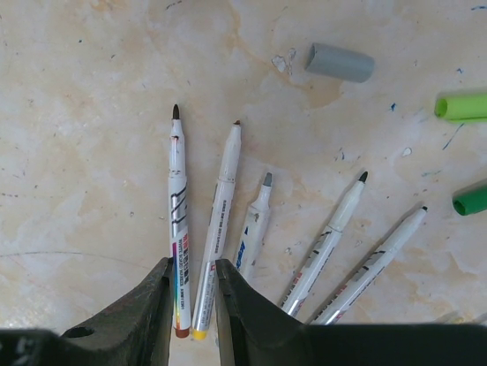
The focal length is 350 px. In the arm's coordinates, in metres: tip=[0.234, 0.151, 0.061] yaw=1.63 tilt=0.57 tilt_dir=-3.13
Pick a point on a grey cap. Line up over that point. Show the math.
Grey cap: at (329, 61)
Where the gripper would land: (194, 224)
Offset right in the image ≈ 0.063 m
Offset up in the image ≈ 0.085 m
Image right, in the arm's axes = (cos(yaw), sin(yaw)) = (cos(1.63), sin(1.63)) = (-0.059, 0.998)
Image up, in the arm's axes = (-sin(yaw), cos(yaw)) = (-0.998, -0.059)
Move = offset right × image right + offset up × image up = 0.063 × (-0.059, 0.998) + 0.085 × (-0.998, -0.059) = (-0.089, 0.058) m
Goal = tip + move = (0.234, 0.151) + (-0.089, 0.058) = (0.145, 0.209) m
Length of the move = √((-0.089)² + 0.058²) = 0.106 m
Lined up to begin with (within 0.02 m)? 0.106 ≥ 0.02, so no
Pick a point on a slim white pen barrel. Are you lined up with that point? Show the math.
Slim white pen barrel: at (385, 252)
Where the gripper would land: (194, 224)
Offset right in the image ≈ 0.108 m
Offset up in the image ≈ -0.013 m
Image right, in the arm's axes = (cos(yaw), sin(yaw)) = (cos(1.63), sin(1.63)) = (-0.059, 0.998)
Image up, in the arm's axes = (-sin(yaw), cos(yaw)) = (-0.998, -0.059)
Move = offset right × image right + offset up × image up = 0.108 × (-0.059, 0.998) + (-0.013) × (-0.998, -0.059) = (0.007, 0.109) m
Goal = tip + move = (0.234, 0.151) + (0.007, 0.109) = (0.241, 0.260) m
Length of the move = √(0.007² + 0.109²) = 0.109 m
Lined up (within 0.02 m)? 0.109 ≥ 0.02, so no
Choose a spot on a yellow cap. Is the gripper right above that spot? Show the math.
Yellow cap: at (199, 335)
Where the gripper would land: (194, 224)
Offset right in the image ≈ 0.003 m
Offset up in the image ≈ -0.068 m
Image right, in the arm's axes = (cos(yaw), sin(yaw)) = (cos(1.63), sin(1.63)) = (-0.059, 0.998)
Image up, in the arm's axes = (-sin(yaw), cos(yaw)) = (-0.998, -0.059)
Move = offset right × image right + offset up × image up = 0.003 × (-0.059, 0.998) + (-0.068) × (-0.998, -0.059) = (0.068, 0.007) m
Goal = tip + move = (0.234, 0.151) + (0.068, 0.007) = (0.302, 0.158) m
Length of the move = √(0.068² + 0.007²) = 0.068 m
Lined up (within 0.02 m)? 0.068 ≥ 0.02, so no
